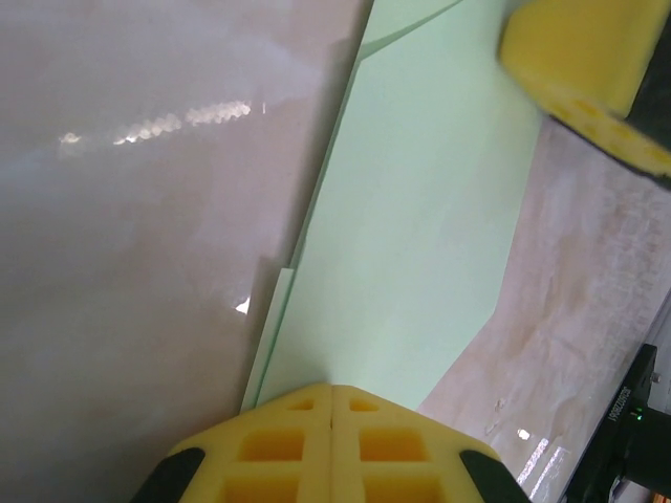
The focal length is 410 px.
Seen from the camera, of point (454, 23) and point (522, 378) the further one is point (522, 378).
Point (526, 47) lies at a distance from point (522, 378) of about 13.8 centimetres.
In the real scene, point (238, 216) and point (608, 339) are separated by 30.8 centimetres, point to point.
